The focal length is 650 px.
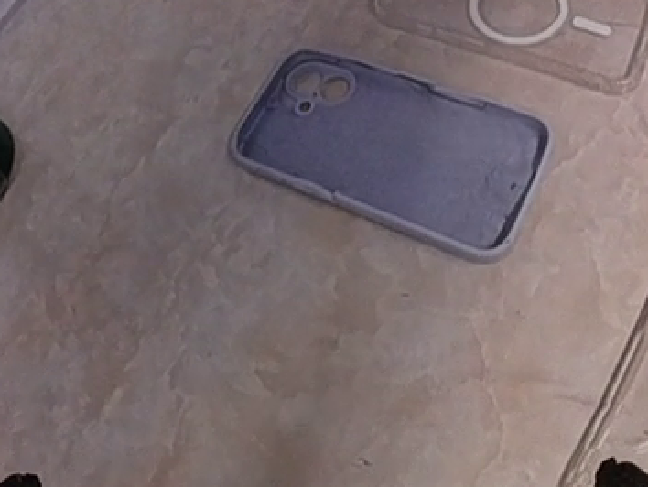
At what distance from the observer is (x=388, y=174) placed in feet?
0.989

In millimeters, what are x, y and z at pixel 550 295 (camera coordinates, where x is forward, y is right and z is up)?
(261, 95, -23)

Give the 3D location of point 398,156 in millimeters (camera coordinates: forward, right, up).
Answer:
(304, 35, 41)

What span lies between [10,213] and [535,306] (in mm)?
304

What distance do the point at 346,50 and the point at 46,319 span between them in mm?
220

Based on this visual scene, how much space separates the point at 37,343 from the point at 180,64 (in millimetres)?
183

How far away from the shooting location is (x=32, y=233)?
1.165 feet

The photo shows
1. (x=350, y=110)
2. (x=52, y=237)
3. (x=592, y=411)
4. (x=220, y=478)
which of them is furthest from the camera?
(x=52, y=237)

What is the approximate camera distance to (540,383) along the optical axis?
0.249 m

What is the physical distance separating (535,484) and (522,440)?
0.019 metres

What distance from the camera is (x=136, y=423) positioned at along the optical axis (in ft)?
0.952

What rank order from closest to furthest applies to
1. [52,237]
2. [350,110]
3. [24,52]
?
[350,110], [52,237], [24,52]

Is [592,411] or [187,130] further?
[187,130]

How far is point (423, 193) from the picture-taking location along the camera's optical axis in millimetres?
293

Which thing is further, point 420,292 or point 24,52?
point 24,52

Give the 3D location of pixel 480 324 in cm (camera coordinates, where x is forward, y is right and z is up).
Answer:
(26.5, 6.6, -3.5)

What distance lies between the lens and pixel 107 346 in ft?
1.020

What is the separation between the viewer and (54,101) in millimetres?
396

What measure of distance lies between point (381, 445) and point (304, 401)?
3.9cm

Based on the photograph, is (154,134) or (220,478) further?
(154,134)

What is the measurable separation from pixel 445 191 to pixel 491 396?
0.095 m

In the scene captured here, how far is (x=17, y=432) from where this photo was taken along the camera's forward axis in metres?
0.305

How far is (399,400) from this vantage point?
0.861ft
